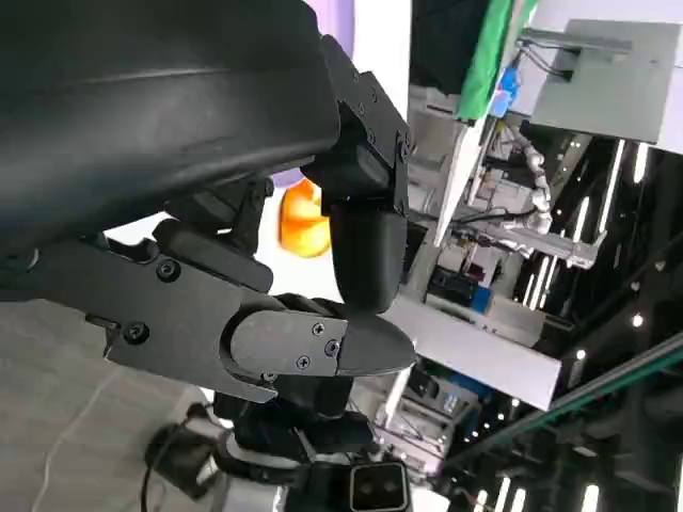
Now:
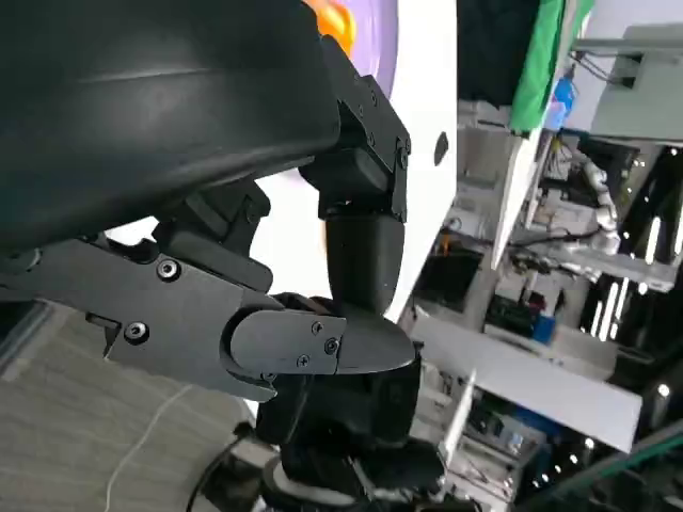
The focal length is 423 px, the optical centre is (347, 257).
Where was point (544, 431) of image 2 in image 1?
[476, 393]
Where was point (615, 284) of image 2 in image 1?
[546, 258]
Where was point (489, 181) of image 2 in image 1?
[436, 162]
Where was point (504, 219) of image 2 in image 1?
[448, 197]
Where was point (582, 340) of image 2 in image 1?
[514, 309]
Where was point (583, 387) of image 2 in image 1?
[511, 354]
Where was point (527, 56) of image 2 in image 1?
[476, 48]
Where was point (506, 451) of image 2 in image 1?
[441, 411]
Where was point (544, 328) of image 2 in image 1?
[481, 297]
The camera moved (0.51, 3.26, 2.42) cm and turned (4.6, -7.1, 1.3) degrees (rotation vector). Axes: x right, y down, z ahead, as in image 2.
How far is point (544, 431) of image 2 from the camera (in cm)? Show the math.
In image 1: (476, 393)
Lens distortion: small
Corrected for the turn = (476, 393) rotated by (-4.6, 7.1, -1.3) degrees = (545, 435)
Disparity in y = 435 − 431 = 4 px, too small to triangulate
Depth by eye ≈ 426.8 cm
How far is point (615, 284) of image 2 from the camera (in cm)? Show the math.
In image 1: (546, 258)
Lens distortion: small
Corrected for the turn = (546, 258) rotated by (-4.6, 7.1, -1.3) degrees = (616, 288)
Disparity in y = 288 − 284 = 4 px, too small to triangulate
Depth by eye ≈ 429.1 cm
